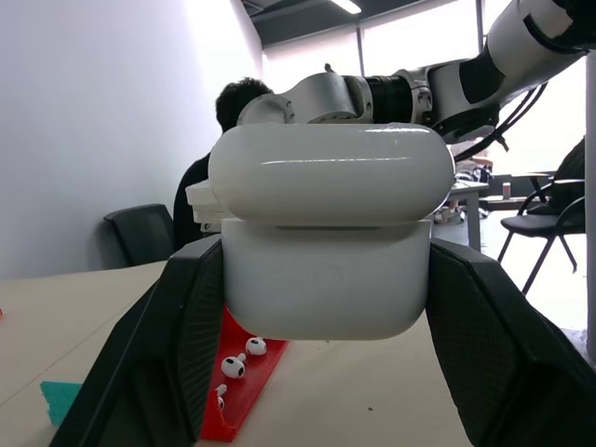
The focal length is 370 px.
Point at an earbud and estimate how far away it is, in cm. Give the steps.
Pixel: (233, 367)
Edge pixels: (221, 366), (244, 366)
Span in the image = 244 − 221 = 23 px
True span ≈ 1.9 cm
Distance = focal length × true span ÷ span in the image = 370 × 1.9 ÷ 23 = 30.6 cm
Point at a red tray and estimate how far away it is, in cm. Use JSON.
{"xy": [222, 424], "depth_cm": 23.6}
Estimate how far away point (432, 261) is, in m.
0.090
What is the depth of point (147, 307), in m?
0.067
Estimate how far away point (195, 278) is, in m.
0.073
